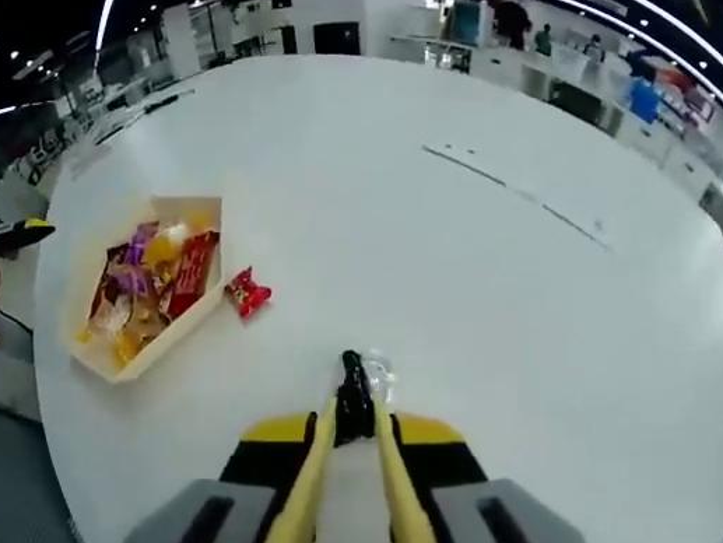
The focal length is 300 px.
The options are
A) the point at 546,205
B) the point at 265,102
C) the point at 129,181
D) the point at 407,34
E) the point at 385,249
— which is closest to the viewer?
the point at 385,249

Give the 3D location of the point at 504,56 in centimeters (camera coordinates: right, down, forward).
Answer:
(101.1, -153.2, 148.5)

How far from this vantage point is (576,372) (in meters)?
0.17

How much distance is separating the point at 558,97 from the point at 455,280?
119.27 inches

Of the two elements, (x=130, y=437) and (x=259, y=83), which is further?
(x=259, y=83)

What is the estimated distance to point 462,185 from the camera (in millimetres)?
320

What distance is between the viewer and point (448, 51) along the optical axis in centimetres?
242.2

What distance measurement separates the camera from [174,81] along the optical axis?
13.299 ft

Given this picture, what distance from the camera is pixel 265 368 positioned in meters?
0.19

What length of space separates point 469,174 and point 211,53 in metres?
6.74

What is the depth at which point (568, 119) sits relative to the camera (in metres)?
0.56

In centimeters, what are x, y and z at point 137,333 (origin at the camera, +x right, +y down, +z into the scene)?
(-16.7, 4.5, 17.0)

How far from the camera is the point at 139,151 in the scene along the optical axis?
48.4cm

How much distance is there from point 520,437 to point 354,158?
34.7 centimetres

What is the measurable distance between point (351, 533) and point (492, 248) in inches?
9.90

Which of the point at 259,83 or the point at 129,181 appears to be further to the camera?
the point at 259,83

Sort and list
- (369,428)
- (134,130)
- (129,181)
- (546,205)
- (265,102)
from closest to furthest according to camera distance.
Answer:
(369,428) < (546,205) < (129,181) < (265,102) < (134,130)

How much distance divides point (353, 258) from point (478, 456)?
0.593 feet

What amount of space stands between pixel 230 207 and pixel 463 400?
0.976ft

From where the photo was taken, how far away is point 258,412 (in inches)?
6.53

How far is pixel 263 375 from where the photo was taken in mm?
182

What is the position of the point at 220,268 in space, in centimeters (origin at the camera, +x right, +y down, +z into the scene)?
(-12.3, -0.4, 23.6)

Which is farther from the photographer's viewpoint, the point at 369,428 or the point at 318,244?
the point at 318,244
